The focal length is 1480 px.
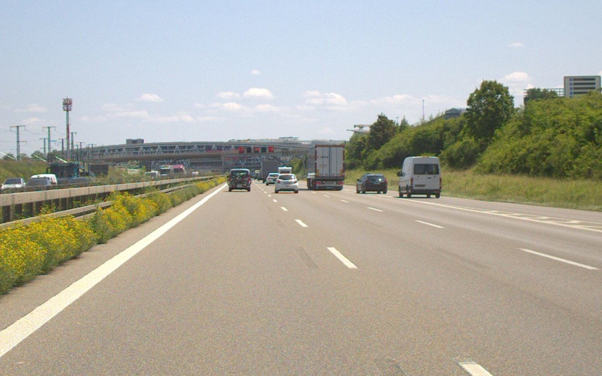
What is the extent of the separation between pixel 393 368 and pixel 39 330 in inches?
154

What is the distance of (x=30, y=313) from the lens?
1510 cm

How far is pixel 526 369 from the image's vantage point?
11.2 m

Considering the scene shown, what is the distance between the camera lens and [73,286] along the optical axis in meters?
18.5

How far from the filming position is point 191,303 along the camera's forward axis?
16.5 meters

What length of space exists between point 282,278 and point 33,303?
15.9ft

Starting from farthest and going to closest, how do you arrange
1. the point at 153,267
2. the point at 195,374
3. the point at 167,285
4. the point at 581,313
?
the point at 153,267 → the point at 167,285 → the point at 581,313 → the point at 195,374

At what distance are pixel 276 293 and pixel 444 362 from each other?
21.5ft

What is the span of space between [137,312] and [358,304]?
2.56m

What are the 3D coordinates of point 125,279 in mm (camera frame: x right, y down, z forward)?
(-2330, 1212, 19573)

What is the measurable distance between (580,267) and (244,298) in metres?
7.73

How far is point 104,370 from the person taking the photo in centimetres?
1101

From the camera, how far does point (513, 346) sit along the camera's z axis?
12.7m

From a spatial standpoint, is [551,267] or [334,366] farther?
[551,267]

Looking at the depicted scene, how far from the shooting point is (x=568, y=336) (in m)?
13.5

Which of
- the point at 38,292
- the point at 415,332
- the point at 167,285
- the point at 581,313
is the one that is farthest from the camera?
the point at 167,285

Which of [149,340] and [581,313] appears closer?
[149,340]

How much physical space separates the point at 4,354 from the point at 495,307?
249 inches

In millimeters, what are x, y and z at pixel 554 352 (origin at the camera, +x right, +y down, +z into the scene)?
(2089, 1345, 12292)

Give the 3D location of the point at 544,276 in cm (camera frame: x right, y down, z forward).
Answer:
(342, 124, 2098)

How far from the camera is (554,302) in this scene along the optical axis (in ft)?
55.8

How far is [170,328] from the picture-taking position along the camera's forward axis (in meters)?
13.8

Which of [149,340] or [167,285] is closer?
[149,340]
